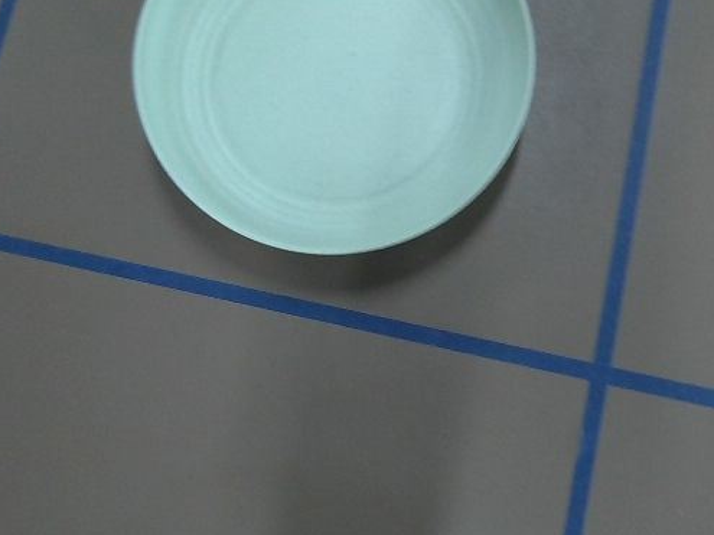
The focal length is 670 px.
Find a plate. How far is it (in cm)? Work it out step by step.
Pixel: (331, 107)
Edges: (137, 108), (527, 108)
Size in pixels = 527 - 137 = 390 px
Actual size ≈ 21.6 cm
Distance = focal length · actual size / size in pixels = 670 · 21.6 / 390 = 37.1 cm
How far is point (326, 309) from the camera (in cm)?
38.8
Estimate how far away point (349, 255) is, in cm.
39.0
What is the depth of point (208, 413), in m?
0.384
